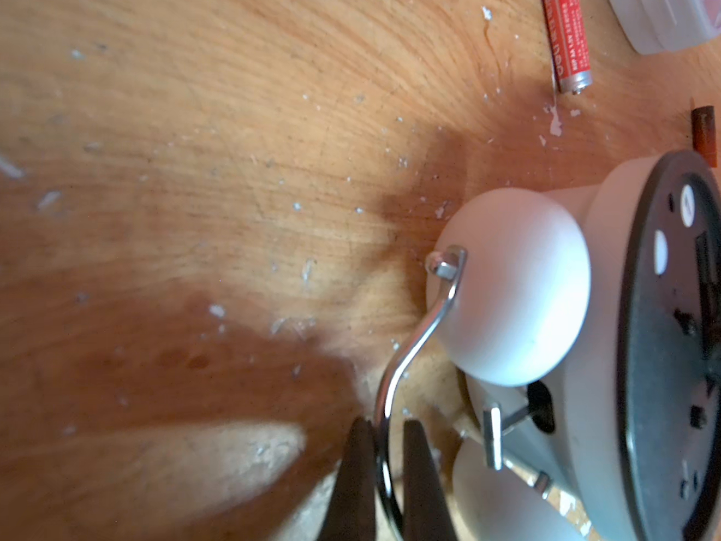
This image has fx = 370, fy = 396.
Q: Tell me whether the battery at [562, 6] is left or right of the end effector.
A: right
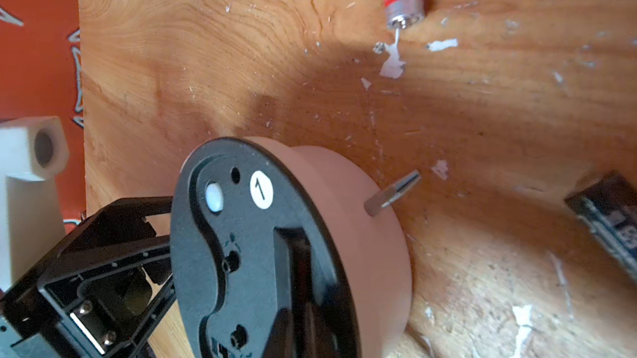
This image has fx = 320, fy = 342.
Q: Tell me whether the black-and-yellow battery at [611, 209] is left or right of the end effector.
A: right
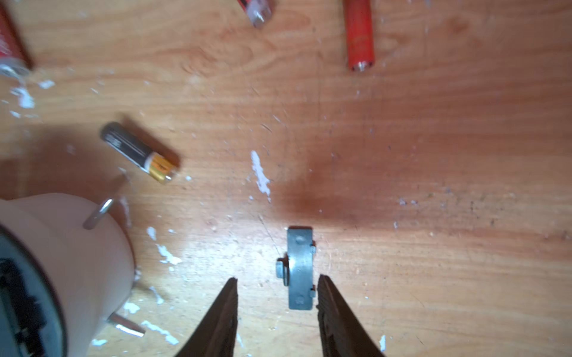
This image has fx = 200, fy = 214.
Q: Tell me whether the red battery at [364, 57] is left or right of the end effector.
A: right
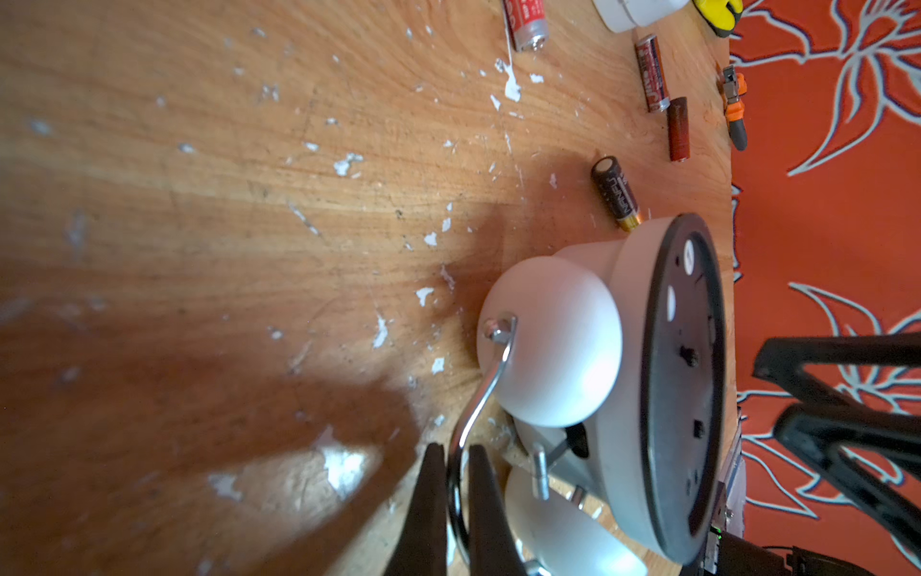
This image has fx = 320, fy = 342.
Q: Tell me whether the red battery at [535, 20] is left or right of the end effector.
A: right
